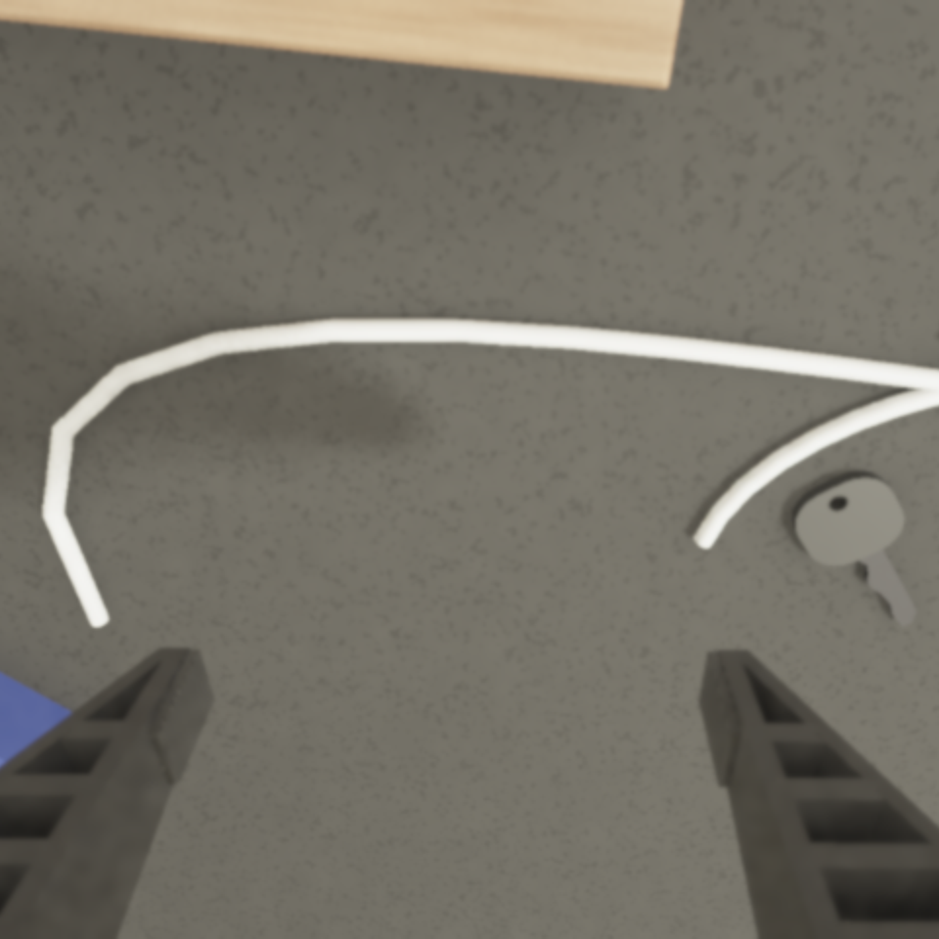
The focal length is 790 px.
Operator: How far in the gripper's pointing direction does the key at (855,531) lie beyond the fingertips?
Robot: 2.2 inches.
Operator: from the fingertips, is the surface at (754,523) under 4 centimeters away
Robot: No.
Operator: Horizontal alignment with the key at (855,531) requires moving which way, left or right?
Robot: Right.
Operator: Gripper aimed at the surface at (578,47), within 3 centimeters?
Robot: No.
